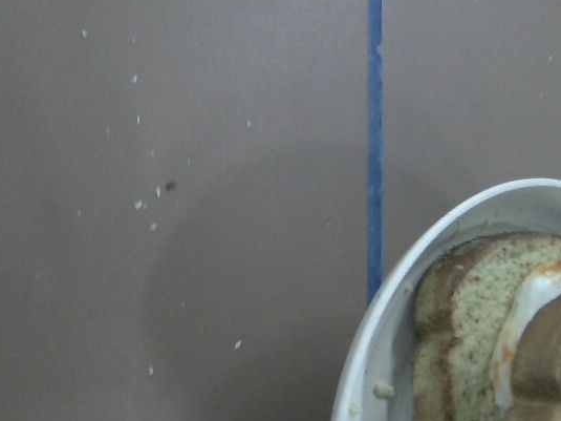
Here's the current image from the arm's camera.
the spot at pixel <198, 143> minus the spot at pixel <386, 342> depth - 61 mm.
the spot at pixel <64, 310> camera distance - 207 mm.
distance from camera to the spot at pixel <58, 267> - 208 mm.
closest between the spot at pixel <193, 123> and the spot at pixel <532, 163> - The spot at pixel <193, 123>.
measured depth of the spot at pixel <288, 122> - 256 mm.
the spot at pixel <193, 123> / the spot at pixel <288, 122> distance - 50 mm.
